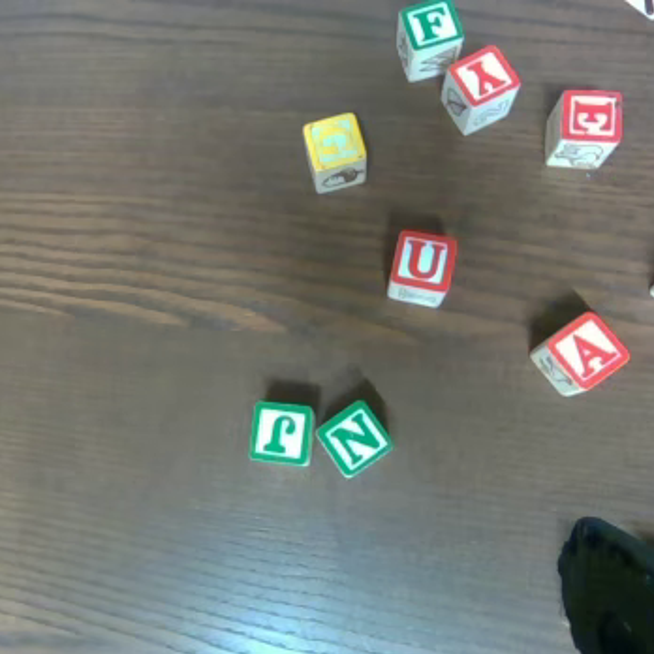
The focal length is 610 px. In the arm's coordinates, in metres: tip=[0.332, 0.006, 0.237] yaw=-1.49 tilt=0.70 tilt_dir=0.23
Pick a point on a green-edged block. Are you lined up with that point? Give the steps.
Green-edged block: at (354, 438)
Where the gripper would land if it went straight down: (313, 505)
Error right in the picture: about 0.022 m
Error up in the picture: about 0.034 m
Picture right, in the arm's axes = (cos(yaw), sin(yaw)) = (cos(-1.49), sin(-1.49)) = (0.081, -0.997)
Picture up, in the arm's axes = (-sin(yaw), cos(yaw)) = (0.997, 0.081)
Move = error right * picture right + error up * picture up = 0.022 * (0.081, -0.997) + 0.034 * (0.997, 0.081) = (0.036, -0.019) m
Goal = tip + move = (0.332, 0.006) + (0.036, -0.019) = (0.368, -0.013) m
Length of the move = sqrt(0.036^2 + (-0.019)^2) = 0.041 m
Lined up (within 0.02 m)? 0.041 >= 0.02, so no
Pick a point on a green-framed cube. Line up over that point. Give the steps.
Green-framed cube: at (433, 53)
Where the gripper would land if it went straight down: (313, 505)
Error right in the picture: about 0.073 m
Error up in the picture: about 0.256 m
Picture right, in the arm's axes = (cos(yaw), sin(yaw)) = (cos(-1.49), sin(-1.49)) = (0.081, -0.997)
Picture up, in the arm's axes = (-sin(yaw), cos(yaw)) = (0.997, 0.081)
Move = error right * picture right + error up * picture up = 0.073 * (0.081, -0.997) + 0.256 * (0.997, 0.081) = (0.261, -0.052) m
Goal = tip + move = (0.332, 0.006) + (0.261, -0.052) = (0.593, -0.046) m
Length of the move = sqrt(0.261^2 + (-0.052)^2) = 0.266 m
Already lined up (within 0.02 m)? 0.266 >= 0.02, so no
